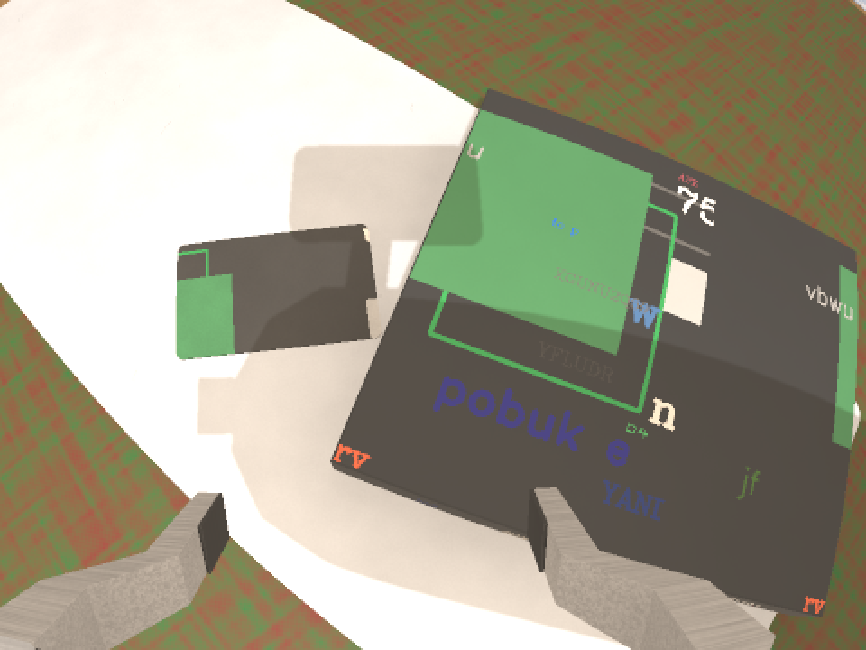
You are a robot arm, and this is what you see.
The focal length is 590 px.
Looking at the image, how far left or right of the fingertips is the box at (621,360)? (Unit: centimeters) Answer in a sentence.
Centering the tool tip on the box at (621,360) calls for a sideways translation of 8.9 centimeters right.
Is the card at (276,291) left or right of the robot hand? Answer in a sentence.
The lateral correction needed for the card at (276,291) is to the left.
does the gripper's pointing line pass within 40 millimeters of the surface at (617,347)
No
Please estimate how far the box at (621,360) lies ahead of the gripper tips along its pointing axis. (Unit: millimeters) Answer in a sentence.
The fingertips would come level with the box at (621,360) after a forward move of 93 millimeters.
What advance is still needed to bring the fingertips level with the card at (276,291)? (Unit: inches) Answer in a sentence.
Counting only the direction the gripper points, the card at (276,291) is ahead of the jaw tips by 4.9 inches.
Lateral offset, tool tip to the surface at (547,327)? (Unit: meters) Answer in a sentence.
For the fingers to line up with the surface at (547,327), the hand should shift 0.060 meters right.
